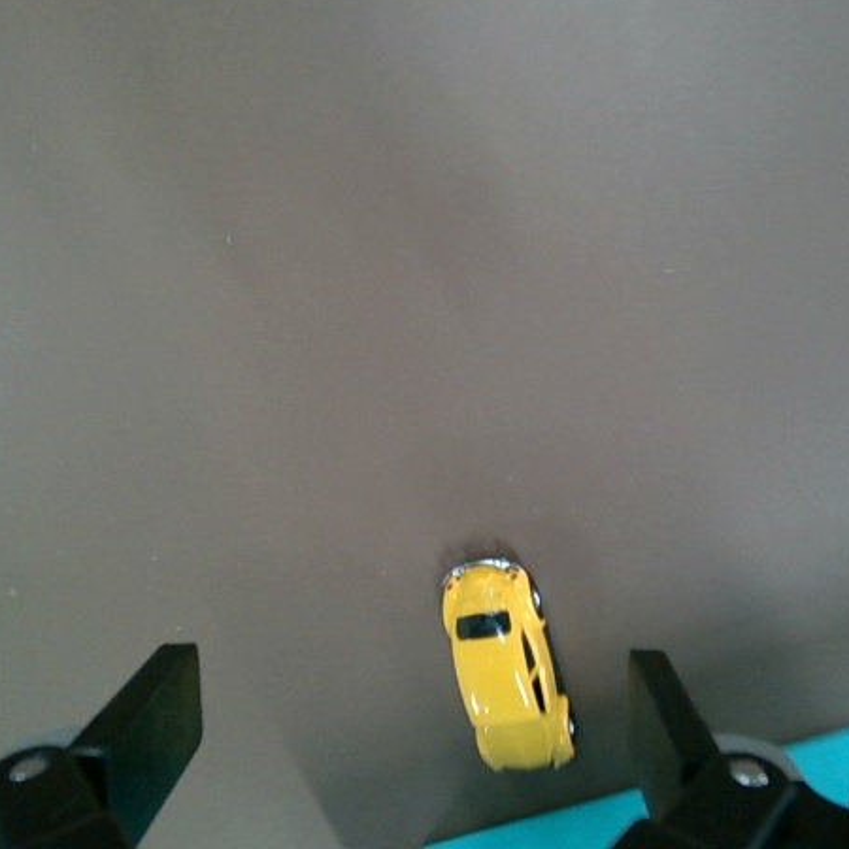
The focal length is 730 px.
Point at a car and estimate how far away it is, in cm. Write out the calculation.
Pixel: (508, 665)
Edge pixels: (475, 562), (535, 768)
Span in pixels = √((535 - 475)² + (768 - 562)²) = 215 px
True span ≈ 10.4 cm
Depth = focal length · true span / span in pixels = 730 · 10.4 / 215 = 35.3 cm
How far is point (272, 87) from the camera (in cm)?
33.5
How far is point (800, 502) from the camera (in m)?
0.319
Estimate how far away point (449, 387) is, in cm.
34.4
